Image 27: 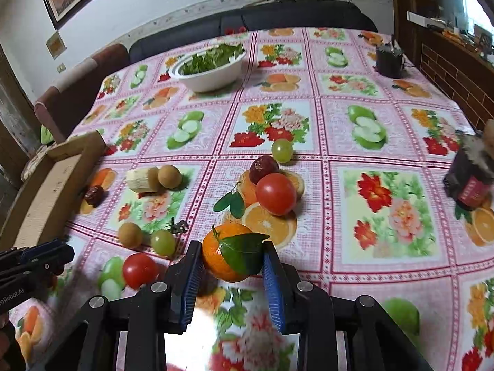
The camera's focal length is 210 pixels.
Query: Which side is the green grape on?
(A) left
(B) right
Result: A
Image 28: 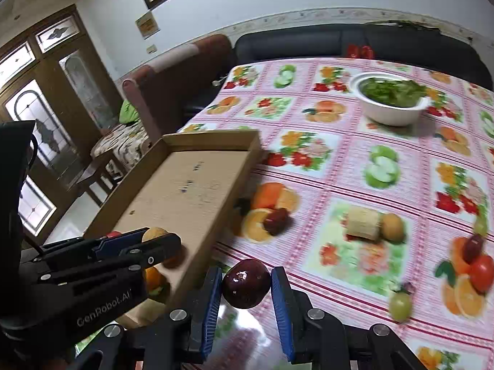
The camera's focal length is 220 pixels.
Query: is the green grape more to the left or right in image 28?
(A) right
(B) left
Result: A
